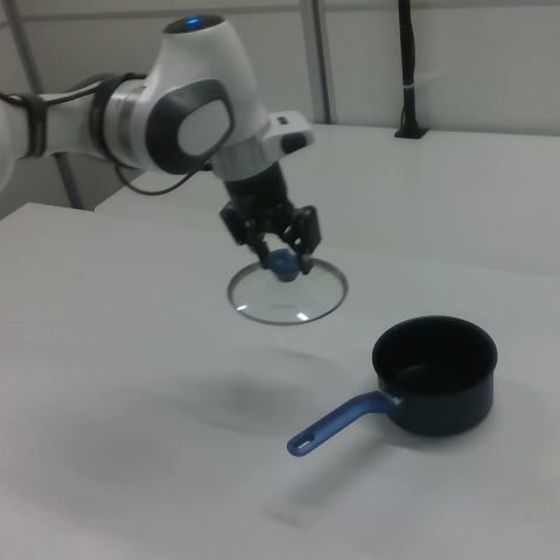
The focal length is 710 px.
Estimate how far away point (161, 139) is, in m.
0.720
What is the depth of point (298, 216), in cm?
89.6
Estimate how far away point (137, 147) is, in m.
0.735
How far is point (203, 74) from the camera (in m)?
0.747
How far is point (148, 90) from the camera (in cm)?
73.2
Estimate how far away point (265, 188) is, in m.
0.863
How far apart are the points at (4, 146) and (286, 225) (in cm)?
39.5
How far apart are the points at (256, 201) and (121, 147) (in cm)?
18.2
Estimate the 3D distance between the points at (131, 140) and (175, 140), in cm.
5.0
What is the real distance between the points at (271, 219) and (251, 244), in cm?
7.5
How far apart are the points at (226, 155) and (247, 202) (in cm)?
7.3
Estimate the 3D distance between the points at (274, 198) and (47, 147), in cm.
27.1
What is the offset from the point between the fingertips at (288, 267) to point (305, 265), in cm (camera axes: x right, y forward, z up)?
2.3, -3.3, 0.3
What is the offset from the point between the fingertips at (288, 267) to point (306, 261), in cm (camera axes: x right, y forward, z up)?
2.5, -3.7, 0.7
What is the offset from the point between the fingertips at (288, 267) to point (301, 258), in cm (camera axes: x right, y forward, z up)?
1.8, -4.3, 1.2
